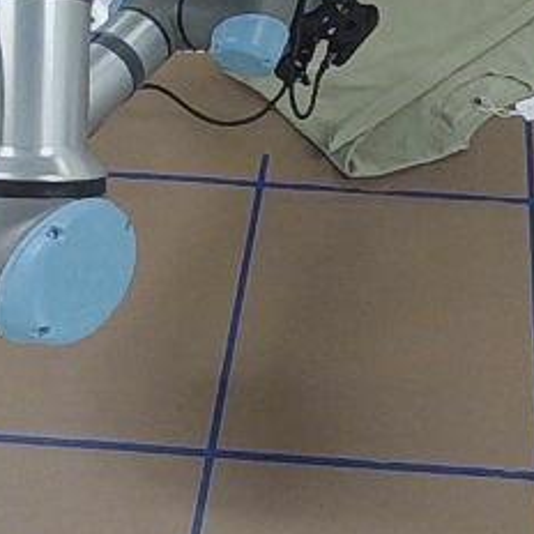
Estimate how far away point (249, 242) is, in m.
1.192
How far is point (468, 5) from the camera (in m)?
1.456
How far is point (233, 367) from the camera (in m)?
1.085
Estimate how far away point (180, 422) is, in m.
1.041
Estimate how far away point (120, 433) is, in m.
1.033
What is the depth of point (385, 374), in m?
1.078
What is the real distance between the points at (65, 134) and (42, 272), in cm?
10.8
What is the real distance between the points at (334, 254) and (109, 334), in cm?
31.7
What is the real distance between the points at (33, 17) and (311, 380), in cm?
60.0
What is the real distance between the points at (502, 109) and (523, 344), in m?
0.409
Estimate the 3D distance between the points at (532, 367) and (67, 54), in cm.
69.8
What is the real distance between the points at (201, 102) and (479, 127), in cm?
43.9
